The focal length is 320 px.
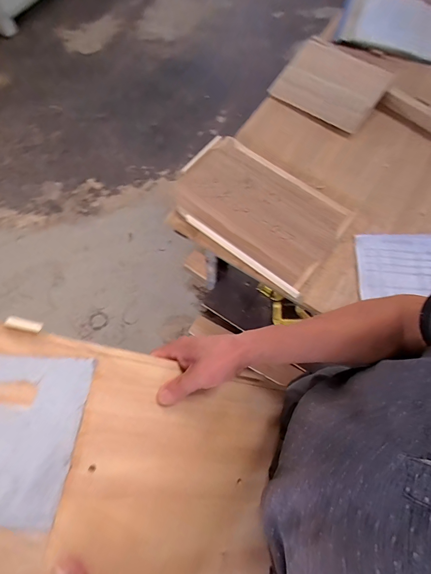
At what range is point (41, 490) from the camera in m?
0.315

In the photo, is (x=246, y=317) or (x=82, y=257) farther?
(x=82, y=257)

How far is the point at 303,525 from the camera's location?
30.3cm

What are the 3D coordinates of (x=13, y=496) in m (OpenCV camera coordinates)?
(-0.190, 0.197, 0.303)

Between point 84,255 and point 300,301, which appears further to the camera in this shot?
point 84,255

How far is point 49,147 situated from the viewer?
1859 millimetres

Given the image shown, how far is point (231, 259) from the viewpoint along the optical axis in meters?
0.822

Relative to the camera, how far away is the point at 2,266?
1.646 m

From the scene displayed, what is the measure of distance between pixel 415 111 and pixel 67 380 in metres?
1.207

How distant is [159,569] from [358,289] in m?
0.659

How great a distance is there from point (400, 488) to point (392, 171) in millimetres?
916

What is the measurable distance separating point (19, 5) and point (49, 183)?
1135 millimetres

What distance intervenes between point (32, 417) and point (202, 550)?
25.8 centimetres

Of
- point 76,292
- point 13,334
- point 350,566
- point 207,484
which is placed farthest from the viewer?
point 76,292

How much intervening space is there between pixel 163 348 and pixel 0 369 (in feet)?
0.571

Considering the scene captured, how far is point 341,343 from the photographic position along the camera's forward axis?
0.422 metres

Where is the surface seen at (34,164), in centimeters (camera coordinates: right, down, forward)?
(-102.4, -69.5, 182.4)

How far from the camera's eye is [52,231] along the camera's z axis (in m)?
1.719

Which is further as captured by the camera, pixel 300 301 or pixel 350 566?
pixel 300 301

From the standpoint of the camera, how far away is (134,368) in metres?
0.383

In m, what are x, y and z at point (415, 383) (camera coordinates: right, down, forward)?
(0.175, 0.084, 0.282)

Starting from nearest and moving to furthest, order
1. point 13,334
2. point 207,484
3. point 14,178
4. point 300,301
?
1. point 13,334
2. point 207,484
3. point 300,301
4. point 14,178

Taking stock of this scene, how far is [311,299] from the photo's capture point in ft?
2.479
